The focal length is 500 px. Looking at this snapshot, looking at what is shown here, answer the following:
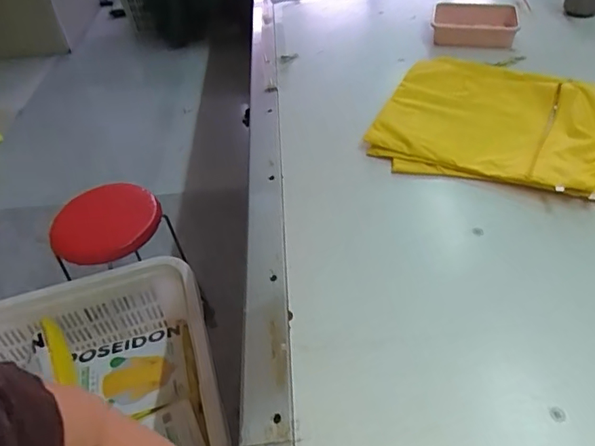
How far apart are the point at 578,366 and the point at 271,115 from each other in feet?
2.01

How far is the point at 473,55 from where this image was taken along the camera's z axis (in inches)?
38.56

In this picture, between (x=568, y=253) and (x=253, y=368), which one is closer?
(x=253, y=368)

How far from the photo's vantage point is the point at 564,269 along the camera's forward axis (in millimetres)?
582

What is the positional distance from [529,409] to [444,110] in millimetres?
493

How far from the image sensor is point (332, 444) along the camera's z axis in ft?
1.56

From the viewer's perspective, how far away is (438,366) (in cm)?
52.0

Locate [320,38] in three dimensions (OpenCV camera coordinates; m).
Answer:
(0.051, -0.405, 1.078)

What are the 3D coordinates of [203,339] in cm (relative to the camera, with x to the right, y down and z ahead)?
(-22.1, 27.4, 120.9)

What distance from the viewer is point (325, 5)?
121.9 centimetres

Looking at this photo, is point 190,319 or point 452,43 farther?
point 190,319

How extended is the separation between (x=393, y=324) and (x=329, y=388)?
0.10 m

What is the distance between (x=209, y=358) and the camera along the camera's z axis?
1.20 m

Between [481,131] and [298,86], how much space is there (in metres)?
0.37

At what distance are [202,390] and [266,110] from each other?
26.42 inches

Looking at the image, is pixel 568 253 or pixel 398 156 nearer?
pixel 568 253

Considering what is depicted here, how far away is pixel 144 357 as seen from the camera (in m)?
1.21

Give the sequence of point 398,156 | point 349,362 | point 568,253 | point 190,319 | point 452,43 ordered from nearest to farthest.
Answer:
1. point 349,362
2. point 568,253
3. point 398,156
4. point 452,43
5. point 190,319

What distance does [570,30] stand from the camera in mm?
1053

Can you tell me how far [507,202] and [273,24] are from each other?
74.8 centimetres

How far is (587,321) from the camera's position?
21.11 inches

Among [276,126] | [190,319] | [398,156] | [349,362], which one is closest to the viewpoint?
[349,362]

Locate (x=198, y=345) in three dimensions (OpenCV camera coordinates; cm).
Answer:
(-23.2, 28.8, 120.8)
